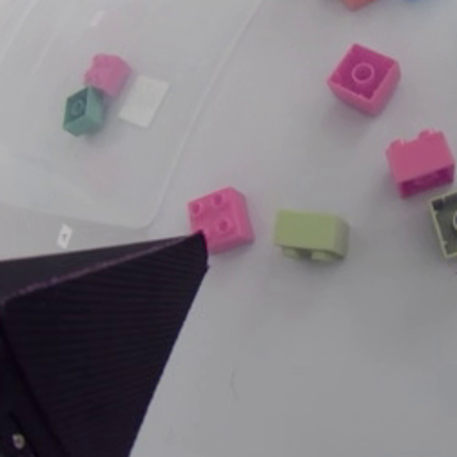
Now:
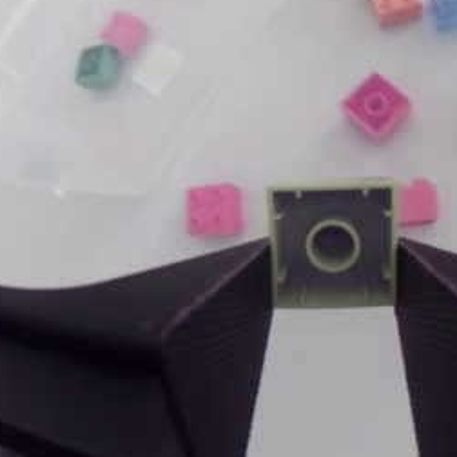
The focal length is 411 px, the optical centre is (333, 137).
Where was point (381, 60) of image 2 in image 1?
[359, 37]
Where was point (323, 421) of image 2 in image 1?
[382, 425]
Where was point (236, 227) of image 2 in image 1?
[246, 230]
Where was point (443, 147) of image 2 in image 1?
[441, 103]
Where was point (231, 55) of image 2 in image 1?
[212, 69]
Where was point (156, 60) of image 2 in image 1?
[141, 92]
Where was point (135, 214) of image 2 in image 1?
hidden
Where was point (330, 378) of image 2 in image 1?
[379, 373]
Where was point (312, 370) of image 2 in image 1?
[357, 369]
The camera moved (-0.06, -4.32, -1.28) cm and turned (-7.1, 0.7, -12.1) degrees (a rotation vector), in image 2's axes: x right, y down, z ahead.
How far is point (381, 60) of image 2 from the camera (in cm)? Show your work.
Match in image 1: (359, 37)
Lens distortion: small
Without the rotation = (359, 37) rotated by (7.1, -0.7, 12.1) degrees = (382, -11)
Disparity in y = -11 - 60 = -71 px
Pixels from centre = -11 - 137 = -148 px
Depth = (focal length * move down - pixels from centre * move ahead) / disparity = (411 * (-4.32) - (-148) * (-1.28)) / (-71) = (-1775.52 - 189.44) / (-71) = -1964.96 / (-71) = 27.7 cm
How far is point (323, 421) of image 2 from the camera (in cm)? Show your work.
Match in image 1: (382, 425)
Lens distortion: too large to triangulate
Depth ~ 21.3 cm
